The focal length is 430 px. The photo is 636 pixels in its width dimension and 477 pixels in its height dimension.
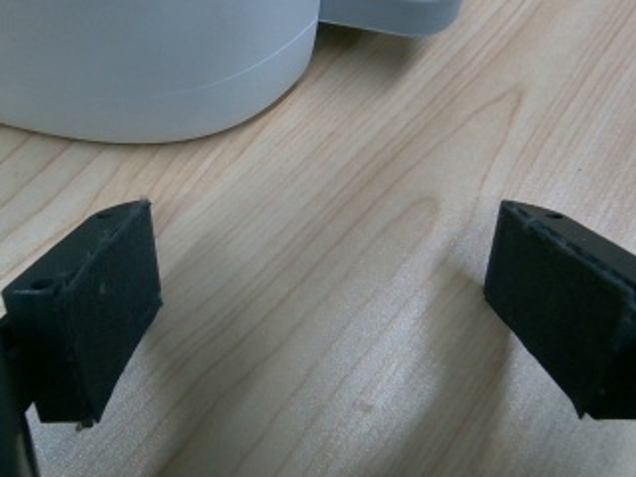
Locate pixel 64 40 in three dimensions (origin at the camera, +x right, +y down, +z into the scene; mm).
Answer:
(-54, -42, 88)

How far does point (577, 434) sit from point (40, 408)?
10.4cm

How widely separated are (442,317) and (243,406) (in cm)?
5.0

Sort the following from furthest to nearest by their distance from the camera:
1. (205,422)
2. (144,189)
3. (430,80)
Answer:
(430,80) > (144,189) > (205,422)

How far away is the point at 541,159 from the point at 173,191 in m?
0.102

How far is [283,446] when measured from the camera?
0.089 m

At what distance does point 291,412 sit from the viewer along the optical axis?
92mm

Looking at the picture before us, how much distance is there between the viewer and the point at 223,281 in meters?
0.103

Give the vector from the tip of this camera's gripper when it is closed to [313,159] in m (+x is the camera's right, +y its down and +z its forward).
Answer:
(-0.005, -0.024, 0.008)

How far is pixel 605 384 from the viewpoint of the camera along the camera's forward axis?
0.067m

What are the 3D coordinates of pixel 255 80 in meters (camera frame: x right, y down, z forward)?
(-0.016, -0.040, 0.108)

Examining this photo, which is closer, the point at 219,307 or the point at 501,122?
the point at 219,307

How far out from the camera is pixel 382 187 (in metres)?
0.117

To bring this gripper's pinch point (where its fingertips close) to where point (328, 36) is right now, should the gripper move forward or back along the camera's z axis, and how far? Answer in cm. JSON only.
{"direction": "forward", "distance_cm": 2.7}

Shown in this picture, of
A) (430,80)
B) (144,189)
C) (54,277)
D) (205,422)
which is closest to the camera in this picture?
(54,277)

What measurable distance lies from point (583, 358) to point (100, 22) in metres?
0.107

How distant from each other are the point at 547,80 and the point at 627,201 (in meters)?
0.044

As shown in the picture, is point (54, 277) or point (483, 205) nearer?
point (54, 277)

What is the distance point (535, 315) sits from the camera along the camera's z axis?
81 mm

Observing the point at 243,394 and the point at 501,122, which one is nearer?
the point at 243,394

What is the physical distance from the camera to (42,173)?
11.2 cm

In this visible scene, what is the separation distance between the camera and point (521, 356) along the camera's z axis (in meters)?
0.101

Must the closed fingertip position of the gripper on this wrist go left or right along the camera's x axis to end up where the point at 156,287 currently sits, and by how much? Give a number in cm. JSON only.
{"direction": "left", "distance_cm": 4.0}

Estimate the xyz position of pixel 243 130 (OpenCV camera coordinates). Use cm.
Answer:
(-2.1, -3.1, 12.2)

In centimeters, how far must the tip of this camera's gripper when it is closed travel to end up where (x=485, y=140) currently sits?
5.5

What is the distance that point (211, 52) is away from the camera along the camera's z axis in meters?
0.096

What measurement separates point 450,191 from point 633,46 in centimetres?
8.8
